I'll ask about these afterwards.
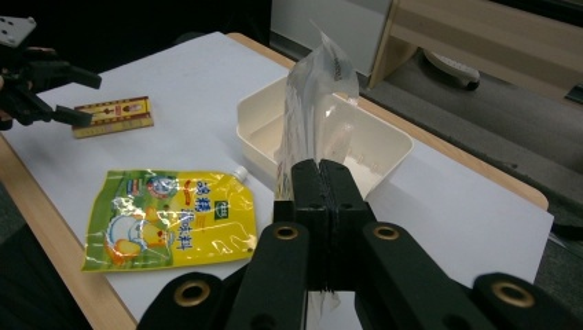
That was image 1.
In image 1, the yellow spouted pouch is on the left.
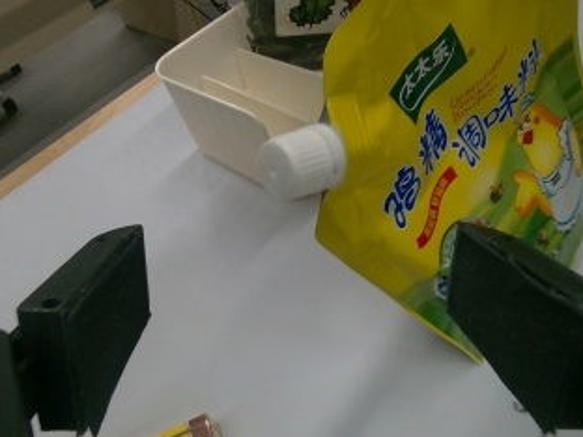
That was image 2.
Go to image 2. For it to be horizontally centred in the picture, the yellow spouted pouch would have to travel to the left.
